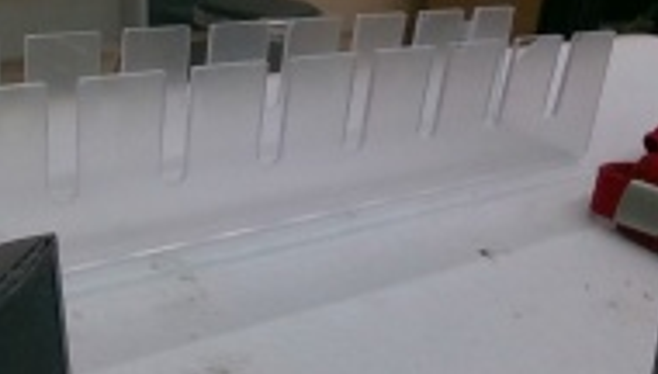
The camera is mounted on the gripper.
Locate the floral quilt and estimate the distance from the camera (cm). There isn't a floral quilt in this view.
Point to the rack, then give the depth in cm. (x=282, y=116), 28.1 centimeters
